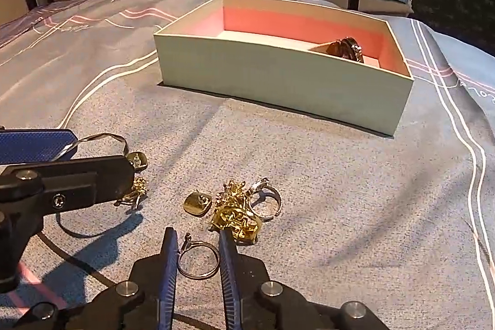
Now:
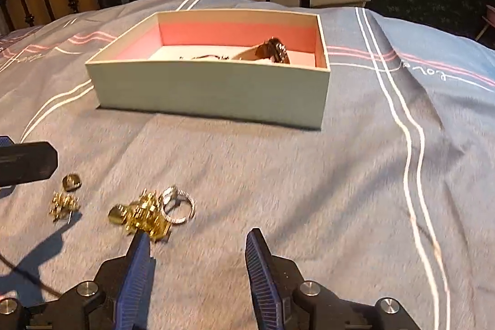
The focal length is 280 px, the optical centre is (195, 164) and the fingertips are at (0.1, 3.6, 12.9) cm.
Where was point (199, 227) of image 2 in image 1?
[288, 224]
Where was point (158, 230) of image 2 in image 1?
[245, 225]
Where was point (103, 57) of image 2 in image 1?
[170, 31]
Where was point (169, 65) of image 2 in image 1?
[245, 47]
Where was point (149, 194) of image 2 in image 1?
[237, 184]
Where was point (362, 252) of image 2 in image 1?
[438, 262]
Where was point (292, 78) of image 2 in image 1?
[374, 80]
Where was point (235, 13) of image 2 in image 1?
[303, 6]
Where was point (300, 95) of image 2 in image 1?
[380, 99]
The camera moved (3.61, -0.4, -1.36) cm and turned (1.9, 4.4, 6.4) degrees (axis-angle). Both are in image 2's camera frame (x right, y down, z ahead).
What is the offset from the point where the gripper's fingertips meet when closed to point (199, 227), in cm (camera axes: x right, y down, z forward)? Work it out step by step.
In image 1: (288, 224)
Lens distortion: small
Corrected for the turn = (288, 224) rotated by (-1.9, -4.4, -6.4) degrees = (272, 223)
Parallax in x = 272 - 199 = 73 px
Pixels from centre = 272 - 195 = 77 px
Depth = (focal length × move right - pixels from centre × move ahead) / parallax = (280 × 3.61 - 77 × (-1.36)) / 73 = (1010.8 - (-104.72)) / 73 = 1115.52 / 73 = 15.3 cm
Right of the camera = (x - centre x) × depth / focal length = (199 - 195) × 15.3 / 280 = 0.2 cm
Down from the camera = (y - centre y) × depth / focal length = (227 - 164) × 15.3 / 280 = 3.4 cm
From the fingertips = (right, down, depth) - fingertips = (0.2, 3.4, 15.3) - (0.1, 3.6, 12.9) = (0.1, -0.2, 2.4) cm
If I closed now, would that point be between the fingertips? no
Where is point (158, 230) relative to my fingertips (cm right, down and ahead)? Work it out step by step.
In image 1: (245, 225)
Lens distortion: small
Corrected for the turn = (245, 225) rotated by (-1.9, -4.4, -6.4) degrees = (230, 229)
Parallax in x = 230 - 158 = 72 px
Pixels from centre = 230 - 195 = 35 px
Depth = (focal length × move right - pixels from centre × move ahead) / parallax = (280 × 3.61 - 35 × (-1.36)) / 72 = (1010.8 - (-47.6)) / 72 = 1058.4 / 72 = 14.7 cm
Right of the camera = (x - centre x) × depth / focal length = (158 - 195) × 14.7 / 280 = -1.9 cm
Down from the camera = (y - centre y) × depth / focal length = (230 - 164) × 14.7 / 280 = 3.5 cm
From the fingertips = (right, down, depth) - fingertips = (-1.9, 3.5, 14.7) - (0.1, 3.6, 12.9) = (-2.0, -0.1, 1.8) cm
If I closed now, would that point be between the fingertips? no
